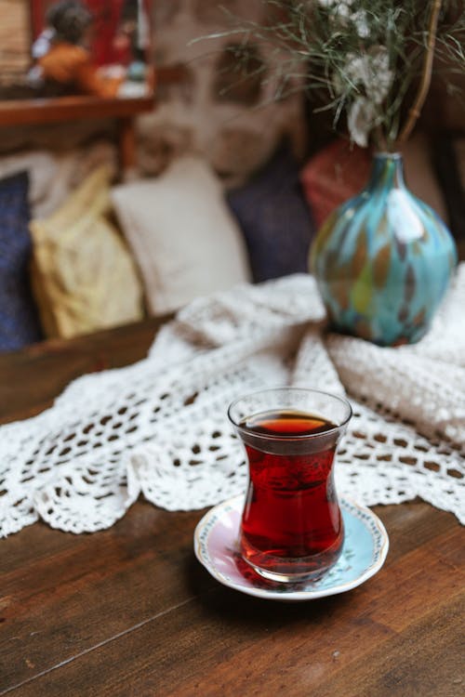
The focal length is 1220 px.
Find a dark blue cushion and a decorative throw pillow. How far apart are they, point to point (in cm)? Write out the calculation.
Dark blue cushion: at (275, 218), depth ~ 273.2 cm
Decorative throw pillow: at (83, 265), depth ~ 237.2 cm
Difference across the image ~ 40.7 cm
Depth difference = 273.2 - 237.2 = 36.0 cm
Straight-line distance = sqrt(difference across the image**2 + depth difference**2) = sqrt(40.7**2 + 36.0**2) = 54.3 cm
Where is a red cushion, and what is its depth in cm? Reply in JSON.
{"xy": [334, 177], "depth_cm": 277.4}
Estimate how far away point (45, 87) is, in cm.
249.2
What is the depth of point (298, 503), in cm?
126.0
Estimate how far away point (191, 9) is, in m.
2.797
